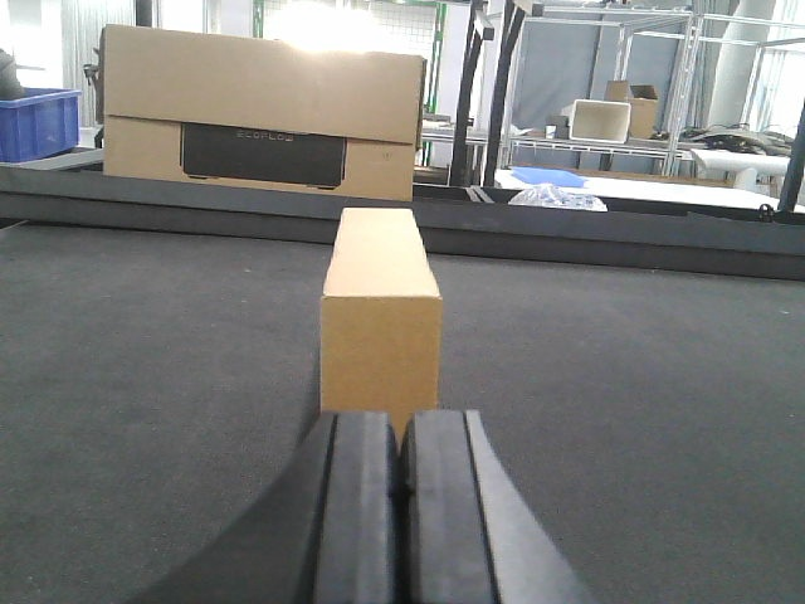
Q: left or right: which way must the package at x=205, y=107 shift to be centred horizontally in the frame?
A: right
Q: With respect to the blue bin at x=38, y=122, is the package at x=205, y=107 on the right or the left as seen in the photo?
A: right
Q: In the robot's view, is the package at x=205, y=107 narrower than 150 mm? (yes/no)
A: no
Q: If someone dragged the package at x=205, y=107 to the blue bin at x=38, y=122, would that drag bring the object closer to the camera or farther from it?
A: farther
